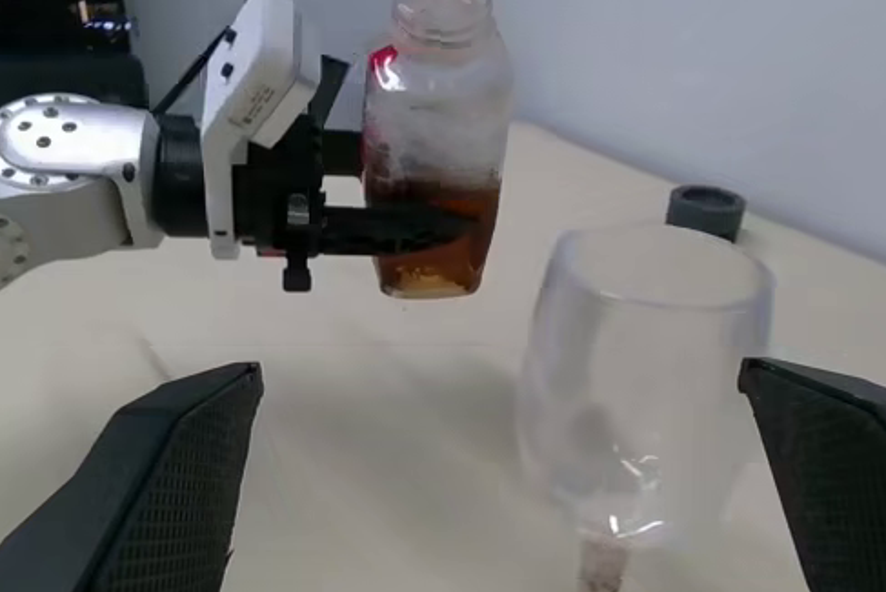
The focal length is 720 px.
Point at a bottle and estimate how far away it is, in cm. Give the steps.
Pixel: (437, 99)
Edge pixels: (364, 136), (506, 136)
Size in the image = 506 - 364 = 142 px
Actual size: about 5.7 cm
Distance from the camera = focal length * actual size / size in the image = 720 * 5.7 / 142 = 28.9 cm
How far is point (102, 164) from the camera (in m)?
0.279
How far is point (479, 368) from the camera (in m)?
0.438
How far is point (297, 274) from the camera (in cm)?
30.9
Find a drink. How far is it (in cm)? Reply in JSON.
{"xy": [443, 272], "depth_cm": 33.6}
